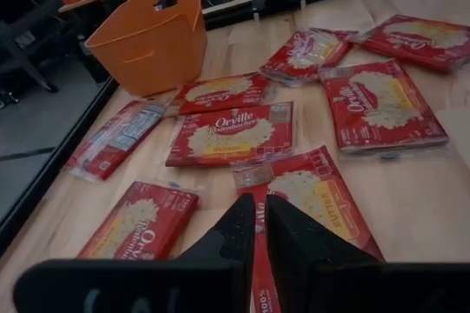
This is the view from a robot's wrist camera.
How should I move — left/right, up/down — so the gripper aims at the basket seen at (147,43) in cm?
Left: 15.7 cm, then up: 7.7 cm.
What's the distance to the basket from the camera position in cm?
Approx. 45.0 cm.
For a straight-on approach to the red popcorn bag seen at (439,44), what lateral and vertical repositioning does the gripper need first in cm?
Right: 26.0 cm, then up: 7.2 cm.
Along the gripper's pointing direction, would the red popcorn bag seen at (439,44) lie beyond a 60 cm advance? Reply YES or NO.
NO.
